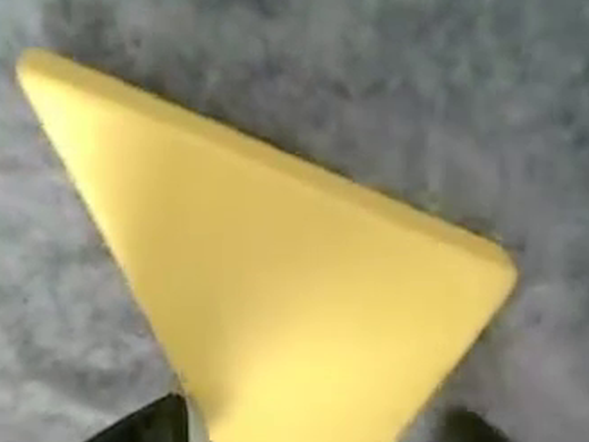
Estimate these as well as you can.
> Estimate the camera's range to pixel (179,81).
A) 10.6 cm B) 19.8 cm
A)
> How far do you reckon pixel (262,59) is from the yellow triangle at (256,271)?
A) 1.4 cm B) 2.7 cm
B)
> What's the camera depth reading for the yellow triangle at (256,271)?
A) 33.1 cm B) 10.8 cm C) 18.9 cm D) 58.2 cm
B)
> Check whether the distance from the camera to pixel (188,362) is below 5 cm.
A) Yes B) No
B)
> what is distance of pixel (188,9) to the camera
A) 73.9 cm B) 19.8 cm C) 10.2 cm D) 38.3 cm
C)
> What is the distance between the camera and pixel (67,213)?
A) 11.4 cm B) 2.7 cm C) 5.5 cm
A)
